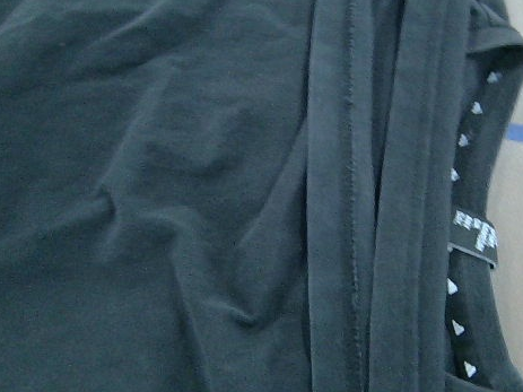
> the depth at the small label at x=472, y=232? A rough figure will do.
I'd estimate 25 cm.
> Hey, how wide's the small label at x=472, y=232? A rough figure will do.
Around 2 cm across.
